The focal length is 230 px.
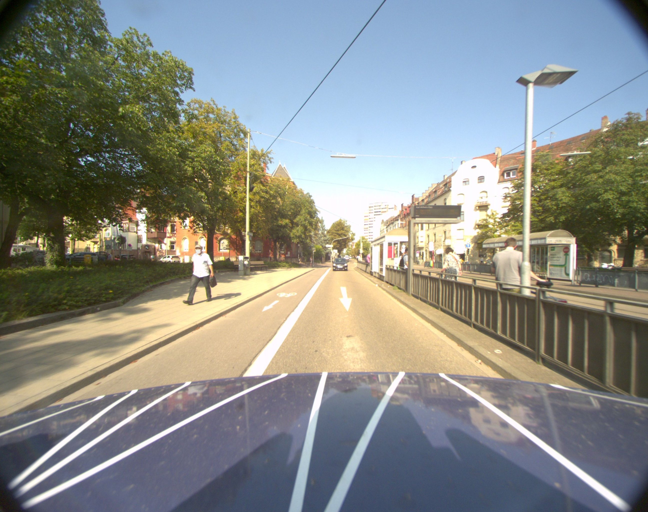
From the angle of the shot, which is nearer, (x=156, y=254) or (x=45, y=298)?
(x=45, y=298)

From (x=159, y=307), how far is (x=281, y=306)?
3.44 metres

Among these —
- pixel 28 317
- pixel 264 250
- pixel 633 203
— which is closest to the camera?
pixel 28 317

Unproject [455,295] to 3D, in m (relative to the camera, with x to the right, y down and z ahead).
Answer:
(2.81, 0.80, 4.89)

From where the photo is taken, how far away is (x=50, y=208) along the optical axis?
960 centimetres

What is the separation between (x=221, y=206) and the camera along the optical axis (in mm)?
14935

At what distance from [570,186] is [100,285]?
33.8m

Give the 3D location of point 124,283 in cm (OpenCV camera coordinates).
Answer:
(-647, 80, 734)

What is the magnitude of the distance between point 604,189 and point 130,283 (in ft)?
96.2

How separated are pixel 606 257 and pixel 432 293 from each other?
43546mm

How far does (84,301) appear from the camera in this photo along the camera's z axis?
524 cm

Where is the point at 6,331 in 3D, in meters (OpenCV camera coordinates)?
(-5.66, 1.29, 4.04)

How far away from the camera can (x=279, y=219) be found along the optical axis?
1069 inches

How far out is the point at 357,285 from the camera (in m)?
12.9

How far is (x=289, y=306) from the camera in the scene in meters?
7.59

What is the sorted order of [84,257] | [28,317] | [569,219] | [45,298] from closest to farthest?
[28,317]
[45,298]
[569,219]
[84,257]

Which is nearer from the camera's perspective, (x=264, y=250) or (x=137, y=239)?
(x=264, y=250)

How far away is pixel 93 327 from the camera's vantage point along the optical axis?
4.79 meters

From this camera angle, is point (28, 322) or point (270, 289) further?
point (270, 289)

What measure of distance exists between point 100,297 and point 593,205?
29334 mm

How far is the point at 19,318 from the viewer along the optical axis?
13.8 ft

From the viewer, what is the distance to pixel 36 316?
4.44 m

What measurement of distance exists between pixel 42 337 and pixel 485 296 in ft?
26.1
